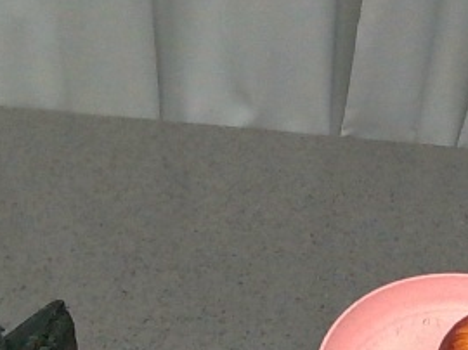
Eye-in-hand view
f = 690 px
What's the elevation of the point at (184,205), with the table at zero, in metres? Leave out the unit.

0.000

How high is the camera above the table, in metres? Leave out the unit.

0.353

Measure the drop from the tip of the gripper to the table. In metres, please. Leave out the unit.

0.283

